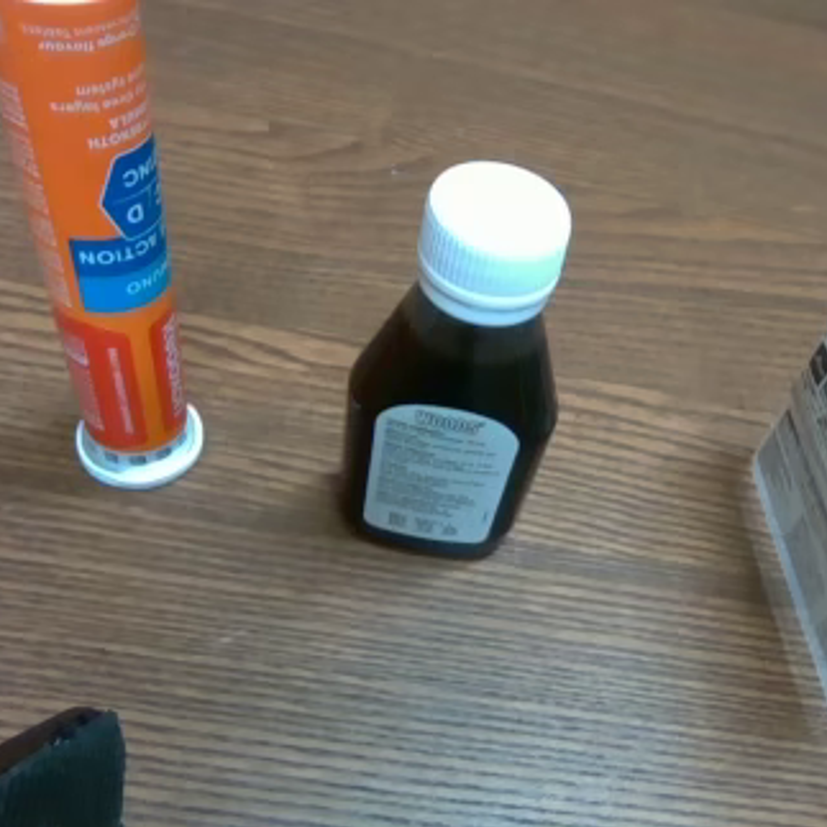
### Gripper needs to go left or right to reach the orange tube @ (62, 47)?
Left

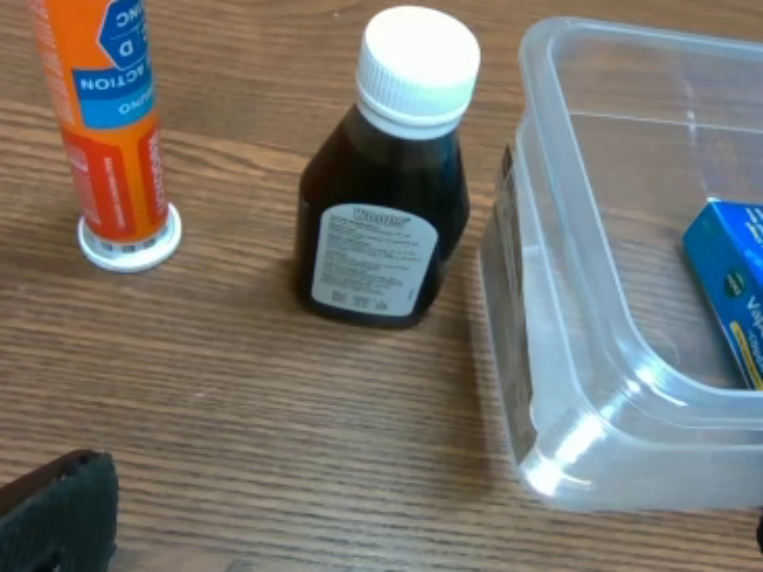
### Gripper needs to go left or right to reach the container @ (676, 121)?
Right

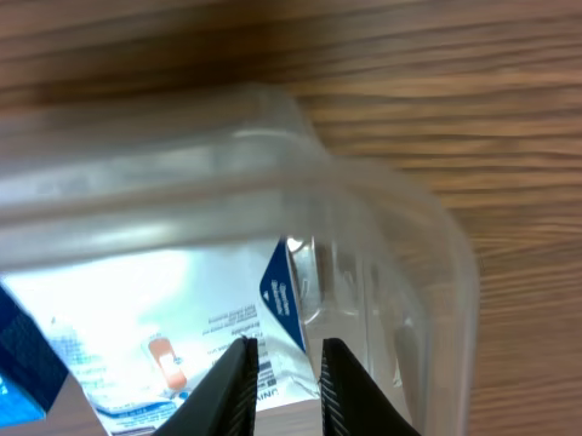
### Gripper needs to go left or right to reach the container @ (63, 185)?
Left

